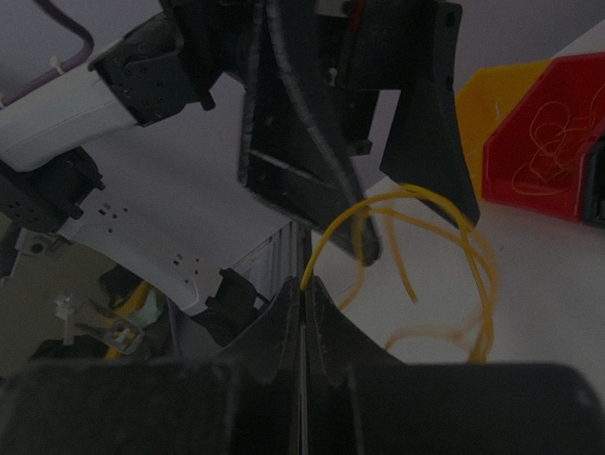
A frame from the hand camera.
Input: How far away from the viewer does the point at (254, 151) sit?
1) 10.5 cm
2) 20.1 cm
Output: 2
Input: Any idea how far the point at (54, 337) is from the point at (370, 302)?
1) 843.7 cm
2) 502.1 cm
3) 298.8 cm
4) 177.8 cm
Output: 3
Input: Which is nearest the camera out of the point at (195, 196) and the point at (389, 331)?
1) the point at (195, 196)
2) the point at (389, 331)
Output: 2
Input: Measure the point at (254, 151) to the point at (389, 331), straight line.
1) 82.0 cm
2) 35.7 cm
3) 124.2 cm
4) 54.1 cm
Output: 2
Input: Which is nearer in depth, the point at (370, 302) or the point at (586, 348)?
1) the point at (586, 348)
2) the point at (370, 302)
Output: 1
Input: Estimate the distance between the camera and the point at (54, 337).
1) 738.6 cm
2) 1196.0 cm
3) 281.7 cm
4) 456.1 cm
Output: 3
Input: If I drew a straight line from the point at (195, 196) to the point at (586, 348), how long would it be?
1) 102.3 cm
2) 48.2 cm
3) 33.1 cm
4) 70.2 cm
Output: 4
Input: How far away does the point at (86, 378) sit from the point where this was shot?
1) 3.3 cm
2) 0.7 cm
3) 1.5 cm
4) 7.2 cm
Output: 1
